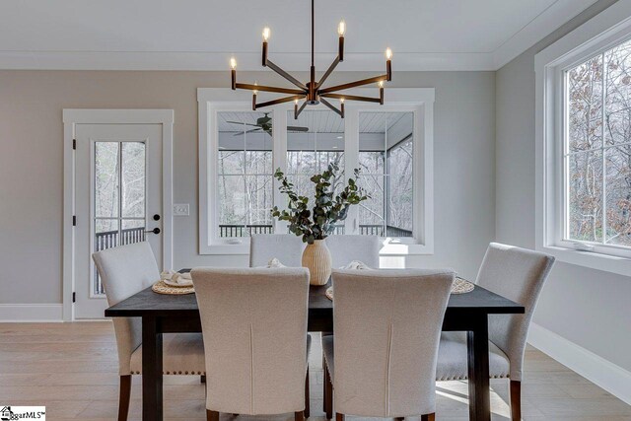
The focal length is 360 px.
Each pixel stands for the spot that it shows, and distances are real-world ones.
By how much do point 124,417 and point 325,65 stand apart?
3191 mm

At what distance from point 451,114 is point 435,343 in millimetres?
2805

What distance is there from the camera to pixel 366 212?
3.72 m

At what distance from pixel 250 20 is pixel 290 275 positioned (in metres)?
2.31

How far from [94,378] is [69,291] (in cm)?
147

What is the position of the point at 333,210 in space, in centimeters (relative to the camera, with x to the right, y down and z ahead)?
(10, 0, 190)

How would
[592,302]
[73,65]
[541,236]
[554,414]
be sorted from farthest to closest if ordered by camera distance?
[73,65]
[541,236]
[592,302]
[554,414]

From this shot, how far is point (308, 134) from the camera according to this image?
3.67m

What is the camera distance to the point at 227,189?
145 inches

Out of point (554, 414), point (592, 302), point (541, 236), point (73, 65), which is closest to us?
point (554, 414)

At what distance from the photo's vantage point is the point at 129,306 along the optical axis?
154 centimetres

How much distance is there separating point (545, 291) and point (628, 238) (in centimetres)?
84

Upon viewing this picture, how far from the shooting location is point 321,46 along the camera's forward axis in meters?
3.29

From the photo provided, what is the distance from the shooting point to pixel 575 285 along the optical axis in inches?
101

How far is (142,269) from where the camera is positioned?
6.91ft

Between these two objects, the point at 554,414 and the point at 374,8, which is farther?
the point at 374,8

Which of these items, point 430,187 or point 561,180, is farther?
point 430,187

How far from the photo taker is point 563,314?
2695 mm

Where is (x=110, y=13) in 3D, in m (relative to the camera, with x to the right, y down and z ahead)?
(-1.53, -1.48, 2.73)

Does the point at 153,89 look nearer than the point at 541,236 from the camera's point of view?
No

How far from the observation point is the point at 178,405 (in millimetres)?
2127

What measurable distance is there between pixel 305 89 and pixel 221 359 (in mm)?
1343

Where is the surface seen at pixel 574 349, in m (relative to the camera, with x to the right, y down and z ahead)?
(1.81, 0.97, 2.54)
